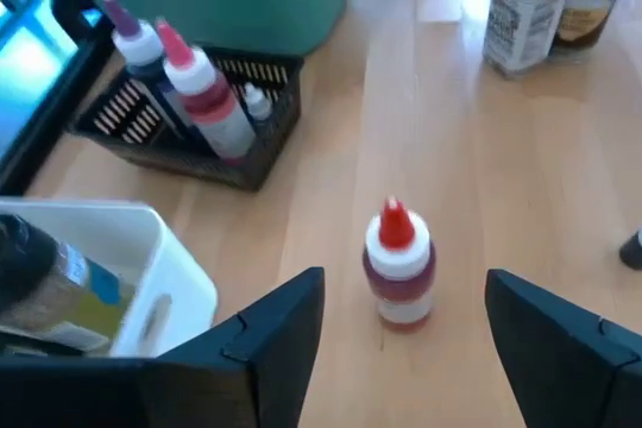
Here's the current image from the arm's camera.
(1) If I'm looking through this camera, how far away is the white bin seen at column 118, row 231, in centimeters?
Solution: Somewhere near 22.6 cm.
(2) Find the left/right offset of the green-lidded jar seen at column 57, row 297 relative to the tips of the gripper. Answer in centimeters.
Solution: 16.2 cm to the left to line up with the green-lidded jar seen at column 57, row 297.
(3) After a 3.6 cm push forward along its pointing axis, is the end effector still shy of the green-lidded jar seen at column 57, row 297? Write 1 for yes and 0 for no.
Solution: 1
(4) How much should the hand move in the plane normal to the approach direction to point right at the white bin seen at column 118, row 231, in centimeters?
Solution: Aligning the claw with the white bin seen at column 118, row 231 in gripper coordinates takes 15.9 cm to the left and 2.9 cm down.
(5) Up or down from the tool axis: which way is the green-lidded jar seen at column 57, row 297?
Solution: In gripper coordinates, the vertical direction toward the green-lidded jar seen at column 57, row 297 is down.
